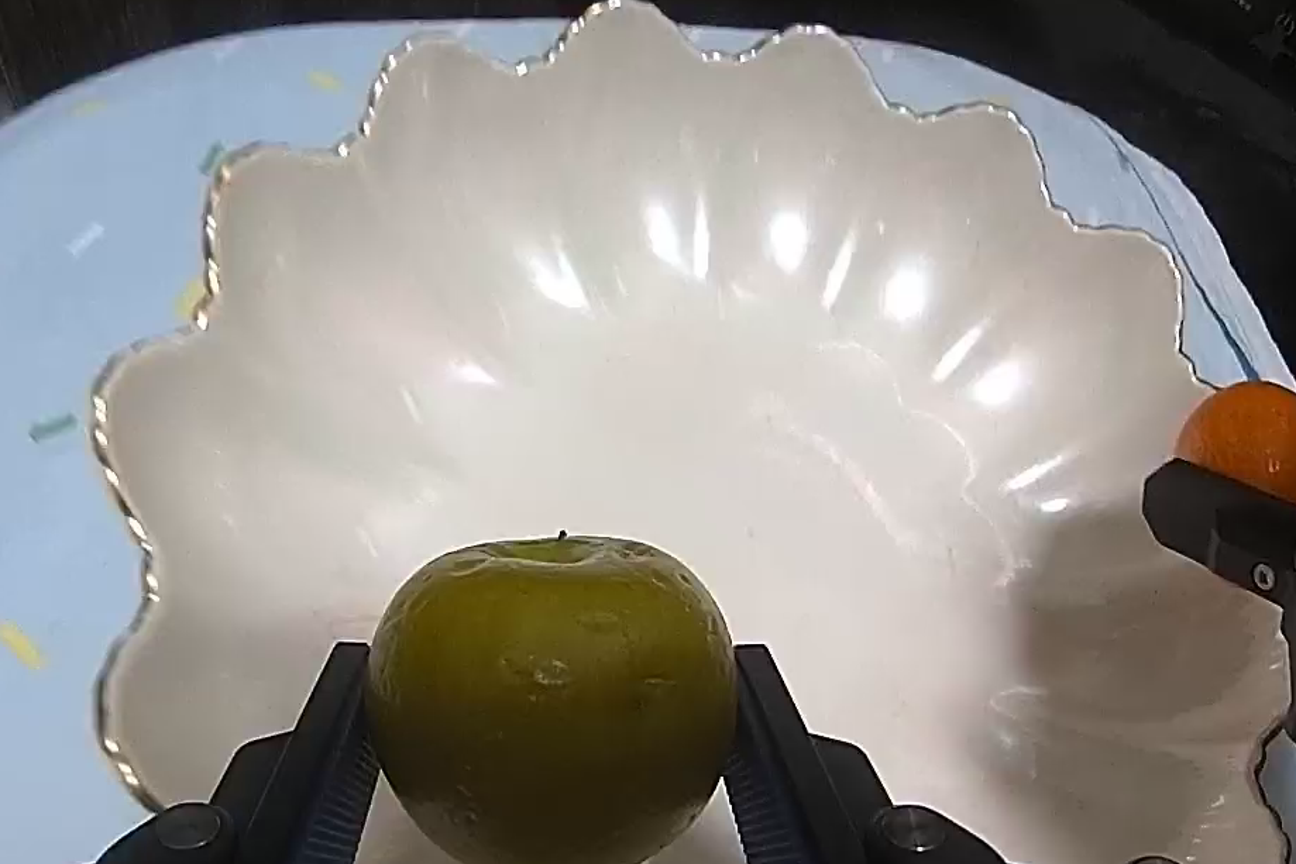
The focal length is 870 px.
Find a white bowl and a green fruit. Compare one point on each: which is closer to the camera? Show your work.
White bowl: at (766, 322), depth: about 25.1 cm
Green fruit: at (554, 696), depth: about 9.0 cm
Depths: 9.0 < 25.1
Answer: green fruit
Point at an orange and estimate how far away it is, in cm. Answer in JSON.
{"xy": [1260, 436], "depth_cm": 13.3}
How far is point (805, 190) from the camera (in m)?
0.244
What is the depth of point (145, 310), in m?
0.237
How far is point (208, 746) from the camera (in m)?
0.133
